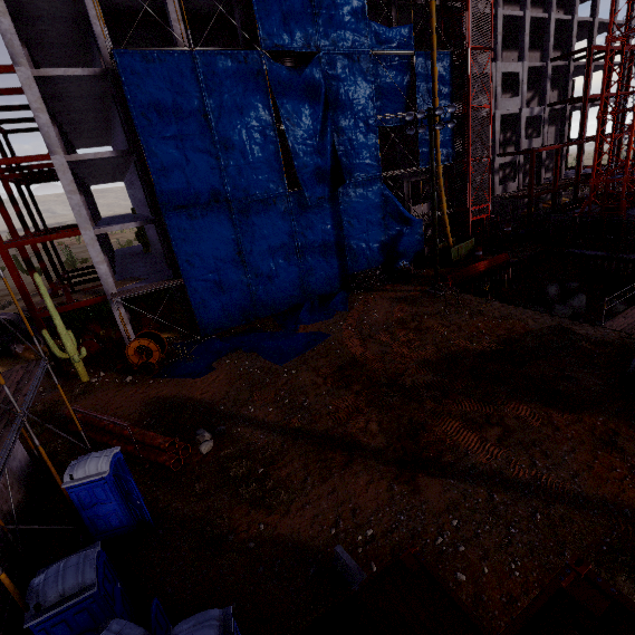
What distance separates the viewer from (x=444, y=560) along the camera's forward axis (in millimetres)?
8416

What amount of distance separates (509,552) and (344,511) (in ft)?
13.7

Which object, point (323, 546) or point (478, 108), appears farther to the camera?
point (478, 108)

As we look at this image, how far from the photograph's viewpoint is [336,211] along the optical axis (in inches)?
1030

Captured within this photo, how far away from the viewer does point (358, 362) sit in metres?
17.7

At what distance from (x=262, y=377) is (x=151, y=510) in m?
7.55

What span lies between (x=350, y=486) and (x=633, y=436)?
347 inches

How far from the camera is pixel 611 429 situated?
1109cm

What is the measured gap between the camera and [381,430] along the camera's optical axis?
13.1 metres

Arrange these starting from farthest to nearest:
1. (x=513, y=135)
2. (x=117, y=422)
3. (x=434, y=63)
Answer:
1. (x=513, y=135)
2. (x=434, y=63)
3. (x=117, y=422)

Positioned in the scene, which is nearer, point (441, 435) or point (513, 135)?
point (441, 435)

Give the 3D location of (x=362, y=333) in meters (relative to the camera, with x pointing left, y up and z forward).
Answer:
(-2.61, -0.90, 20.64)

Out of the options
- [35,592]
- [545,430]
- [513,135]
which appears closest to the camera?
[35,592]

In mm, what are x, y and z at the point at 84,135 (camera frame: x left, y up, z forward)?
(22314, 17452, 34967)

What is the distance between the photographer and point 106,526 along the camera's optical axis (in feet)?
34.7

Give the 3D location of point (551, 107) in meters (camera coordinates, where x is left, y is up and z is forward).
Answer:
(-25.37, 22.69, 37.53)

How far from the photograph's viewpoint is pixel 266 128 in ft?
73.3

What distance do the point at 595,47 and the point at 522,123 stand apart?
8.00m

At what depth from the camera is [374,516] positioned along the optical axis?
386 inches

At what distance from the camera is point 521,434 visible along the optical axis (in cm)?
1167

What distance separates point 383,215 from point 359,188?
3.10m

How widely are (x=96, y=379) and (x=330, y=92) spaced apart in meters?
23.1

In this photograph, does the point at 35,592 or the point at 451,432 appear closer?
the point at 35,592
